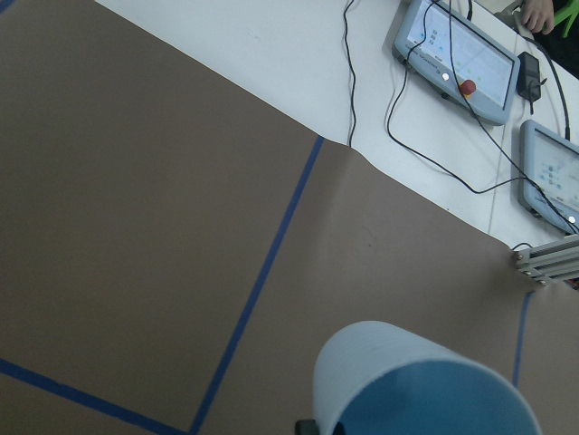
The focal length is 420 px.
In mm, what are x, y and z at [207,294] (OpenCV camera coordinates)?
(-89, 80, 454)

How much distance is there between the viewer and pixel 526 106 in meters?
0.972

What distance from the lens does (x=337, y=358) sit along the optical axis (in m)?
0.196

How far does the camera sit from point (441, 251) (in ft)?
1.973

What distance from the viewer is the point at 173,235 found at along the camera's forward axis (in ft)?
1.506

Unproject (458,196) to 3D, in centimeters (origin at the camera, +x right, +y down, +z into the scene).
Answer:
(32.0, -4.5, 80.1)

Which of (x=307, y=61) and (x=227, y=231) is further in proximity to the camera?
(x=307, y=61)

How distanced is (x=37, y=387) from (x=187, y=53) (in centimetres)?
50.7

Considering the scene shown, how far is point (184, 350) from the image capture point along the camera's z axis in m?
0.427

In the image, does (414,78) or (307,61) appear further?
(414,78)

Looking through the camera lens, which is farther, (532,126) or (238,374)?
(532,126)

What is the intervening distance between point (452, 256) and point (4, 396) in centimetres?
55.0

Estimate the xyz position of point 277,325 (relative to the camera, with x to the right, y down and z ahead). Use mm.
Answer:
(-14, 119, 473)

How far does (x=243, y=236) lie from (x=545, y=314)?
49.0cm

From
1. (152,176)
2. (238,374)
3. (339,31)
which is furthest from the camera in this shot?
(339,31)

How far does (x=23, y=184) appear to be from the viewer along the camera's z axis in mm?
416

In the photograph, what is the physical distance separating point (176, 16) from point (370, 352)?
0.658 m

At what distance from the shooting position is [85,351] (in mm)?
392

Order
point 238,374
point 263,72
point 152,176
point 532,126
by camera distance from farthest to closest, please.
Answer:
point 532,126 → point 263,72 → point 152,176 → point 238,374

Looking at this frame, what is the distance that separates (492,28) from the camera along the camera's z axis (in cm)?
101.4

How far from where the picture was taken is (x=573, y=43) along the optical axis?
1.332 metres

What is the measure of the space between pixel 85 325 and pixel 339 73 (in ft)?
1.974

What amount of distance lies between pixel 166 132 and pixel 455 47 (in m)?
0.693
